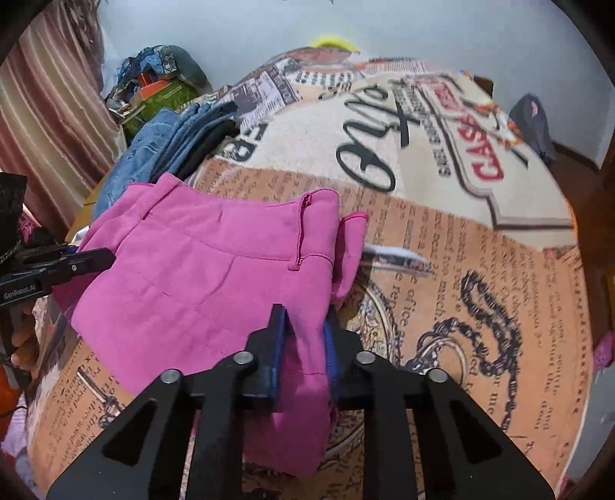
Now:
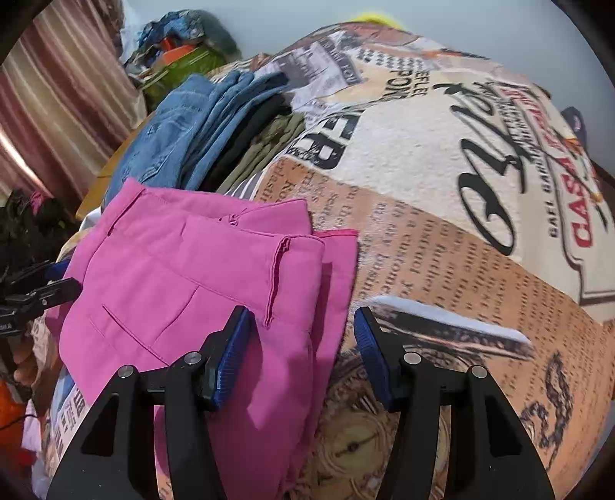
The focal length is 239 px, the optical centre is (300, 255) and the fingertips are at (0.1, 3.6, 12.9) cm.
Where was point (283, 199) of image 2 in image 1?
[213, 185]
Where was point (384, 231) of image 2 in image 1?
[276, 192]
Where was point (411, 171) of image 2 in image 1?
[300, 150]
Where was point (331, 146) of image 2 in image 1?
[246, 146]
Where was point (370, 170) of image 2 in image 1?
[271, 156]
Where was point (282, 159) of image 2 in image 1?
[213, 159]
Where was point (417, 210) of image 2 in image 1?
[300, 174]
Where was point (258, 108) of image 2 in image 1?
[211, 131]
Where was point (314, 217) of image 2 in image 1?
[232, 192]
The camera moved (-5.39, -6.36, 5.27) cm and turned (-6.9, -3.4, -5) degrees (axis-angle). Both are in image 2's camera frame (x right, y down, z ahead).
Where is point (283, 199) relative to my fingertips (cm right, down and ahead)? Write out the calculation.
Match in image 1: (213, 185)
Lens distortion: too large to triangulate
Estimated depth ≈ 15.6 cm
Right of the camera = (x - centre x) * depth / focal length = (283 - 300) * 15.6 / 239 = -1.1 cm
Down from the camera = (y - centre y) * depth / focal length = (199 - 255) * 15.6 / 239 = -3.7 cm
From the fingertips = (right, down, depth) - fingertips = (-1.1, -3.7, 15.6) - (0.1, 3.6, 12.9) = (-1.2, -7.3, 2.7) cm
Between the fingers? no
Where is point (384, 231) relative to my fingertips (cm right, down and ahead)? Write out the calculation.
Match in image 1: (276, 192)
Lens distortion: small
With the camera's turn undone = (276, 192) rotated by (6.9, 3.4, 5) degrees = (297, 159)
Disparity in x = 297 - 384 = -87 px
Pixels from centre = 297 - 300 = -3 px
Depth = (focal length * move right - pixels from centre * move ahead) / disparity = (239 * (-5.39) - (-3) * 5.27) / (-87) = (-1288.21 - (-15.81)) / (-87) = -1272.4 / (-87) = 14.6 cm
Right of the camera ≈ 5.4 cm
Down from the camera ≈ -1.5 cm
From the fingertips = (right, down, depth) - fingertips = (5.4, -1.5, 14.6) - (0.1, 3.6, 12.9) = (5.3, -5.1, 1.7) cm
Between the fingers? no
